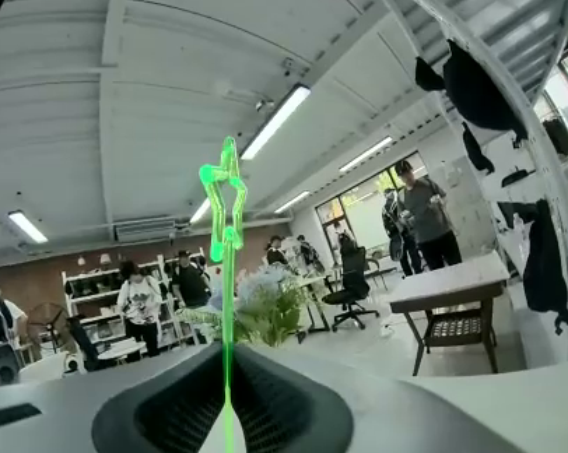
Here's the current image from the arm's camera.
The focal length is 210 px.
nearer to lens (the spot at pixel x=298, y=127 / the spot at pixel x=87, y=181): The spot at pixel x=87, y=181
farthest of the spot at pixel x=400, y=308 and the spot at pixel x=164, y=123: The spot at pixel x=164, y=123
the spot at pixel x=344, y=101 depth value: 4.23 m
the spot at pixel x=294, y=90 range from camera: 2.89 m
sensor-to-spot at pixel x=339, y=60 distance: 2.89 m
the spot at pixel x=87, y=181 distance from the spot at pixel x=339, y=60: 5.02 m
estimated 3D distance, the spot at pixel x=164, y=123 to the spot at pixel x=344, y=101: 3.59 m
